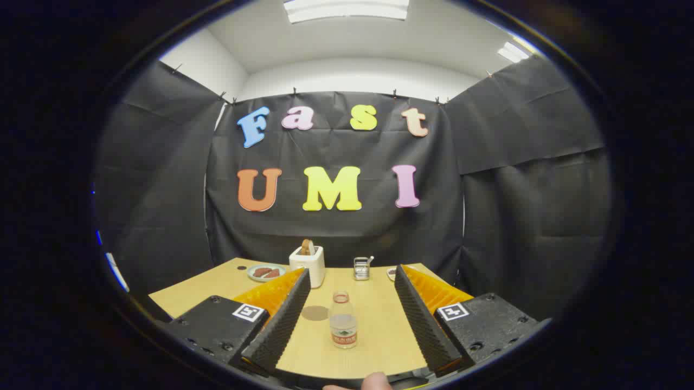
Input: How far away does the spot at 425,213 sit from the point where this was shot? Roughly is fine.
Output: About 1.05 metres
Input: i need the depth for the spot at 477,164
Roughly is fine.
Output: About 0.93 metres
Input: Let me know the depth of the spot at 308,223. Roughly is fine.
Output: About 1.01 metres
Input: how far is it the spot at 332,197 to the spot at 302,203
Roughly is fine.
Output: About 0.19 metres
